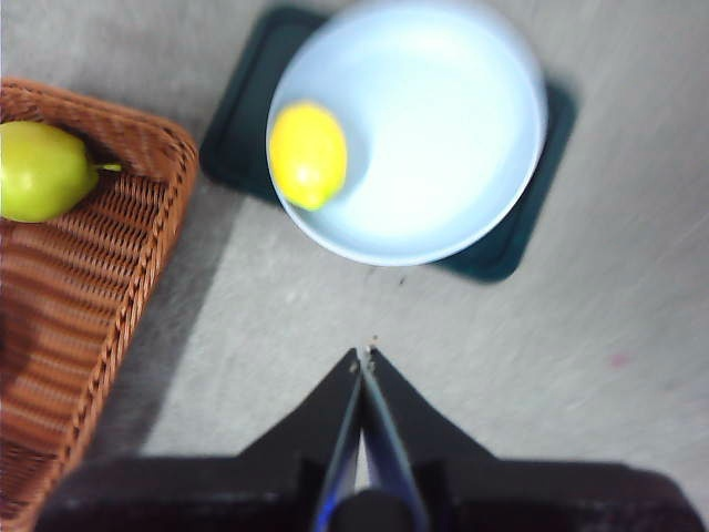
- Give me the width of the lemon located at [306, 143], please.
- 54 mm
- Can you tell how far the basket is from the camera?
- 392 mm
